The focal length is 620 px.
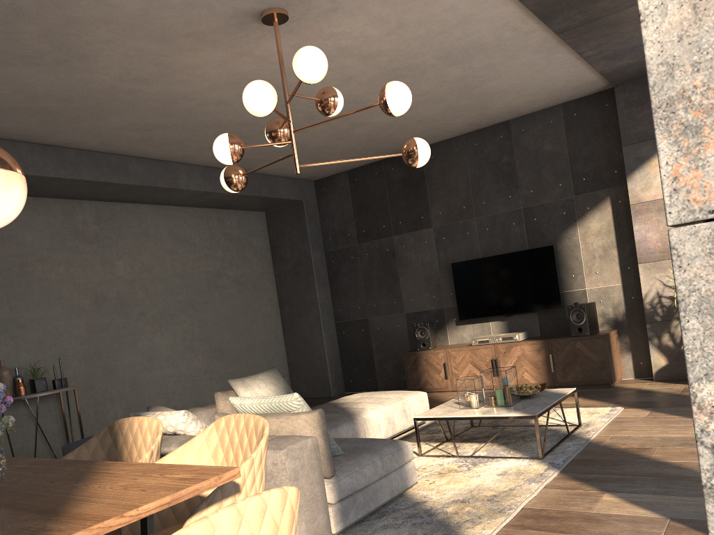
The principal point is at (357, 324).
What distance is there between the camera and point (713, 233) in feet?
1.99

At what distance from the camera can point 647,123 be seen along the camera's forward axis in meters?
6.06

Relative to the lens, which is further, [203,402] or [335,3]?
[203,402]

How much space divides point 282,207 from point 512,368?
17.0 feet

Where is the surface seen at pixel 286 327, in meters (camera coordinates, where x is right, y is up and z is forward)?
(-1.02, -0.05, 8.92)

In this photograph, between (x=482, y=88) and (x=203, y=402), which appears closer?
(x=482, y=88)

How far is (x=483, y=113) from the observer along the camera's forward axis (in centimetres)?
666

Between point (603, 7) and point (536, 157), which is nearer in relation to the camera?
point (603, 7)

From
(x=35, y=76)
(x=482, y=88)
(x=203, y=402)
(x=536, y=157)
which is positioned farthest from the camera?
(x=203, y=402)

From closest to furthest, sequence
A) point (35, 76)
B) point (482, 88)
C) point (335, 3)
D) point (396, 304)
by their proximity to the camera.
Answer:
point (335, 3) < point (35, 76) < point (482, 88) < point (396, 304)

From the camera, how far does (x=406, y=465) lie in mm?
3658

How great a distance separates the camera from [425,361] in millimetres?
7394

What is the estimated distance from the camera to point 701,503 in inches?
117

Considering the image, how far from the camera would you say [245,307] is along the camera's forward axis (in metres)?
8.42

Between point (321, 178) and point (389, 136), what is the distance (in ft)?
6.13

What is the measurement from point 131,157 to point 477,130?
3895mm

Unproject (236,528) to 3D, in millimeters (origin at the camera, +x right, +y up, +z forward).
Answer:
(-227, -387, 1164)

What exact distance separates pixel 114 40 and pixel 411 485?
3315 millimetres

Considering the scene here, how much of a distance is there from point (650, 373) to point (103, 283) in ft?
19.5

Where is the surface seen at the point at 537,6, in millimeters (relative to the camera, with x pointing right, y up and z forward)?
(1219, 2139, 4148)

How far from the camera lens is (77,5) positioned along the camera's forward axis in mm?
3407

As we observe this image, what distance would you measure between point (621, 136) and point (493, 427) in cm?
333

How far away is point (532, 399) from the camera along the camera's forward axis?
453 cm
